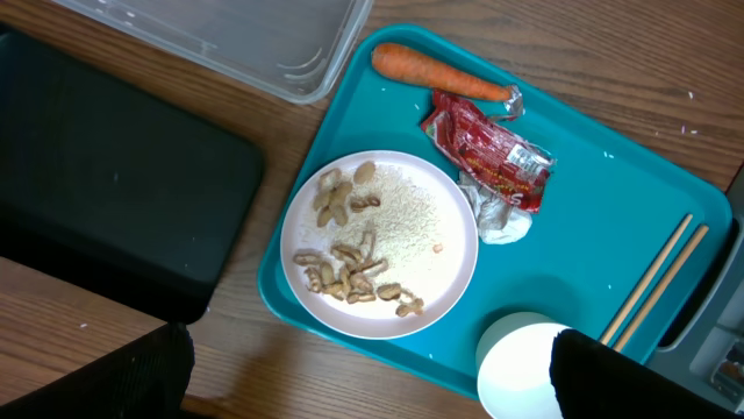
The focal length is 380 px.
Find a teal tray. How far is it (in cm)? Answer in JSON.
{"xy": [621, 196], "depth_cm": 37.7}
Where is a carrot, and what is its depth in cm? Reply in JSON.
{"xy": [401, 63], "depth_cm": 31.7}
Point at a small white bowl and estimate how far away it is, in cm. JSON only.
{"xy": [515, 345], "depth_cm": 39.6}
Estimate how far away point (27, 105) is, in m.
0.337
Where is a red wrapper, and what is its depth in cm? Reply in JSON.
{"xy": [489, 151], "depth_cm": 34.6}
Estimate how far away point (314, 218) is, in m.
0.359
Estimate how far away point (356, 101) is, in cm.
34.5
